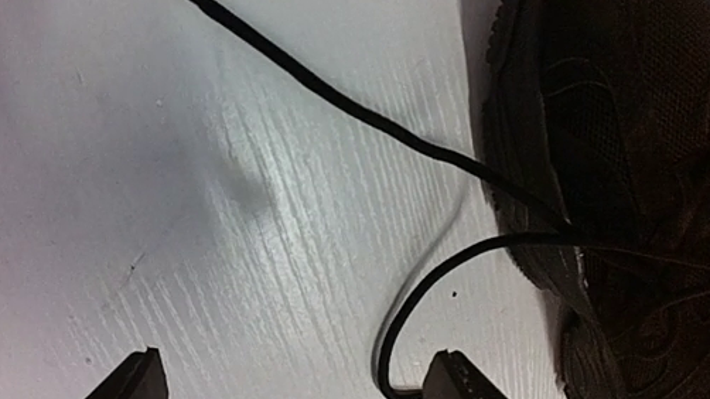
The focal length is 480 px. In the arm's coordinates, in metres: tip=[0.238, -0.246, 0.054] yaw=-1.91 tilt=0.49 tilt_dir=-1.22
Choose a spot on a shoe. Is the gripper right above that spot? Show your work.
Shoe: at (617, 116)
Spot straight below the gripper: (235, 271)
Error right in the picture ~ 0.102 m
Error up in the picture ~ 0.051 m
Picture right, in the arm's axes = (cos(yaw), sin(yaw)) = (cos(-1.91), sin(-1.91)) = (-0.333, -0.943)
Picture up, in the arm's axes = (-sin(yaw), cos(yaw)) = (0.943, -0.333)
Move = error right * picture right + error up * picture up = 0.102 * (-0.333, -0.943) + 0.051 * (0.943, -0.333) = (0.014, -0.113) m
Goal = tip + move = (0.238, -0.246) + (0.014, -0.113) = (0.252, -0.359) m
Distance to move = sqrt(0.014**2 + (-0.113)**2) = 0.114 m
Lined up (within 0.02 m)? 0.114 >= 0.02, so no
